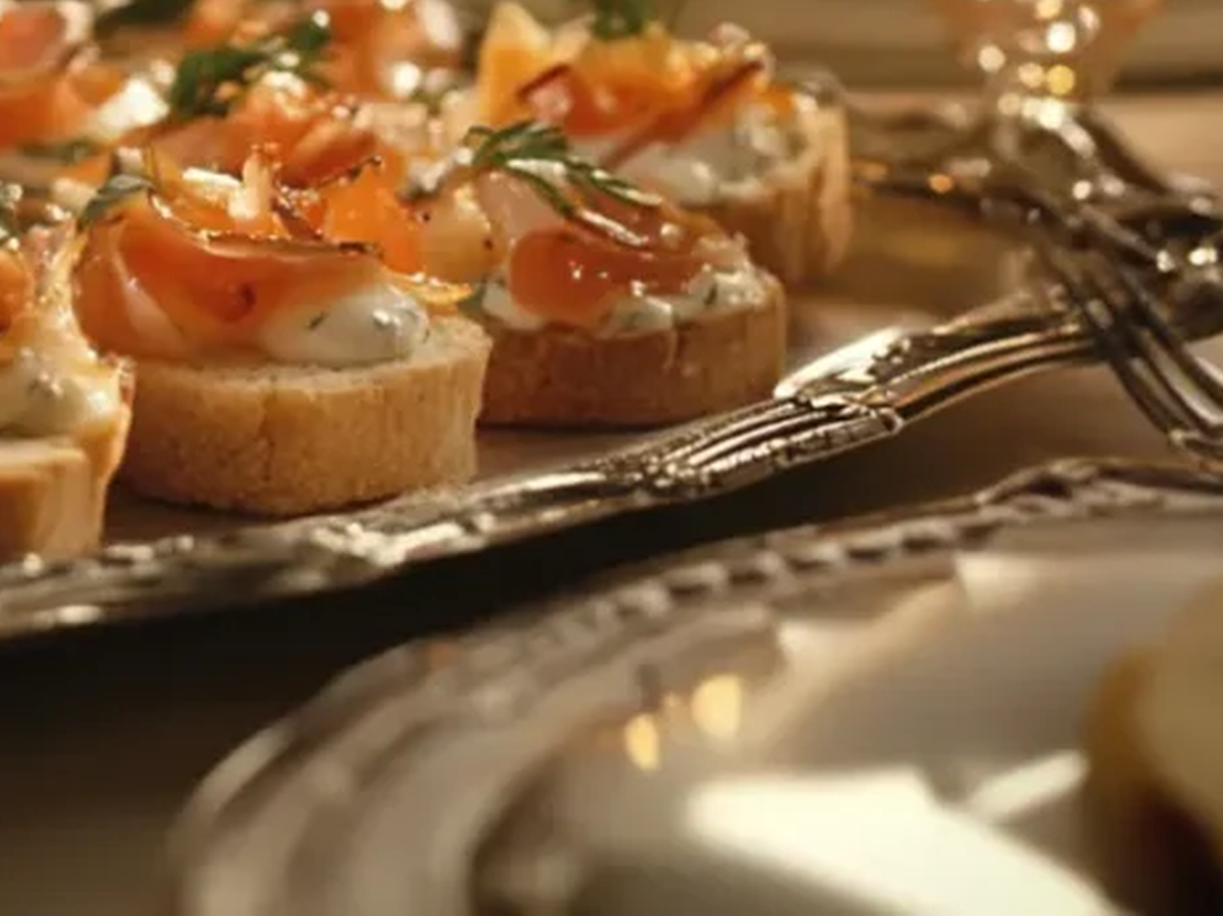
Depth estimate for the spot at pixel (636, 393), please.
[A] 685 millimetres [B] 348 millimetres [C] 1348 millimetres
A
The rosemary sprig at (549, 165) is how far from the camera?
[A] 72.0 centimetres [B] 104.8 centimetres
A
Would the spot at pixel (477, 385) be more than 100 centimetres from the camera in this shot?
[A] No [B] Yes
A
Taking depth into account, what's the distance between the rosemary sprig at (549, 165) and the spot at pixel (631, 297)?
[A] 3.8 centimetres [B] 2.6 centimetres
A
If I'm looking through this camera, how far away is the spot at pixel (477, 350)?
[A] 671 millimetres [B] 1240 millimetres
A
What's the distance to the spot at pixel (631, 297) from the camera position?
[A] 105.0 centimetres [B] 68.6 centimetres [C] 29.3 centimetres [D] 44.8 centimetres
B
